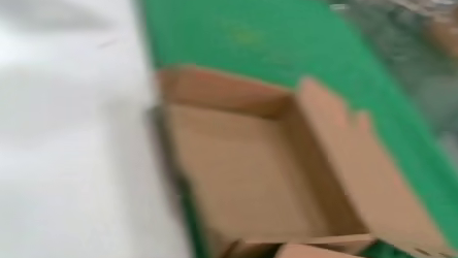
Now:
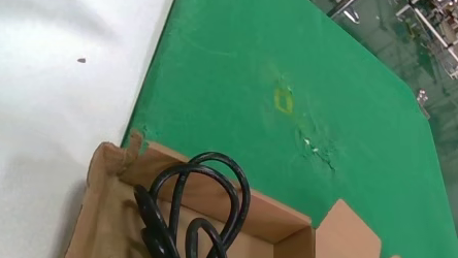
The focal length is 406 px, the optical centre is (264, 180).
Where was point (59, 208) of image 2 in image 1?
[142, 124]
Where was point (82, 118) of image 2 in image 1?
[125, 75]
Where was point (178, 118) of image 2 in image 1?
[179, 61]
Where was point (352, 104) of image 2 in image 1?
[286, 27]
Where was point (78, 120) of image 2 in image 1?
[124, 77]
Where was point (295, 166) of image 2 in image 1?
[266, 74]
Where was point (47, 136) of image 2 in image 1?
[113, 89]
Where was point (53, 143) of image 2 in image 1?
[119, 92]
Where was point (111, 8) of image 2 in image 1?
[102, 9]
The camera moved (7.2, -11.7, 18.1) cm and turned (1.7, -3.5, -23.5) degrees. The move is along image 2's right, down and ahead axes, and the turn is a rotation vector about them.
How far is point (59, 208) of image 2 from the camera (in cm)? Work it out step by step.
In image 1: (142, 124)
Lens distortion: small
With the camera's turn undone = (142, 124) rotated by (-1.7, 3.5, 23.5) degrees = (198, 98)
Parallax in x = 198 - 59 = 139 px
Pixels from centre = 198 - 264 = -66 px
Depth = (focal length · move right - pixels from centre · move ahead) / parallax = (406 · 7.2 - (-66) · 18.1) / 139 = (2923.2 - (-1194.6)) / 139 = 4117.8 / 139 = 29.6 cm
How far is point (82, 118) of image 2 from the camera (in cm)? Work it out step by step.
In image 1: (125, 75)
Lens distortion: small
With the camera's turn undone = (125, 75) rotated by (-1.7, 3.5, 23.5) degrees = (202, 48)
Parallax in x = 202 - 82 = 120 px
Pixels from centre = 202 - 264 = -62 px
Depth = (focal length · move right - pixels from centre · move ahead) / parallax = (406 · 7.2 - (-62) · 18.1) / 120 = (2923.2 - (-1122.2)) / 120 = 4045.4 / 120 = 33.7 cm
